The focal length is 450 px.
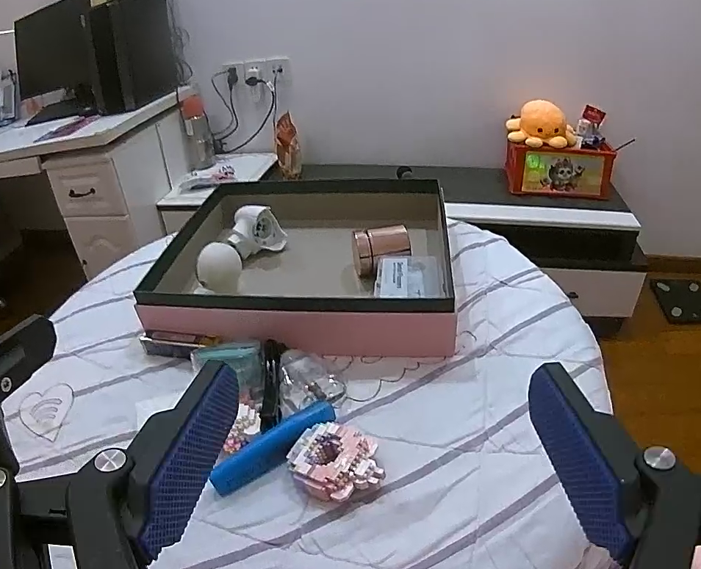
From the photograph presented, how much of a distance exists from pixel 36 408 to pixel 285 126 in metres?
1.189

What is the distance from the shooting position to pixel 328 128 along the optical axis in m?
1.489

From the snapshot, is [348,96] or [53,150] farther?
[348,96]

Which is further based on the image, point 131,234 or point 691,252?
point 691,252

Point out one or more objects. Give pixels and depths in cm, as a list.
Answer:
- pink brick model (335,461): 27.1 cm
- pink box (302,329): 36.7 cm
- blue stick (272,446): 28.8 cm
- low cabinet (544,204): 122.1 cm

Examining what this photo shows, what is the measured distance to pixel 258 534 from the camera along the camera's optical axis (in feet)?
0.815

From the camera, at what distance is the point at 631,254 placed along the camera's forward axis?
1153mm

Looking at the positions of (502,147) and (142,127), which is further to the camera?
(502,147)

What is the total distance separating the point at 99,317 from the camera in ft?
1.419

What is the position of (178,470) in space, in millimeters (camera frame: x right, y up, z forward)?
(-35, -38, 83)

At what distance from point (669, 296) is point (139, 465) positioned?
179.0 centimetres

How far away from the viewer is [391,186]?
20.86 inches

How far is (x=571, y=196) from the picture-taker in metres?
1.246

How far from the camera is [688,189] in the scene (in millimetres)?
1326

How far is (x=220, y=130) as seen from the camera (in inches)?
61.19

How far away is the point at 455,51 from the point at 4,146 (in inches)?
62.53

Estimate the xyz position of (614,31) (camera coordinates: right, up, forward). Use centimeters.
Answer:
(83.5, 79.6, 109.7)

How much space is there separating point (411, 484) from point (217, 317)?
207mm
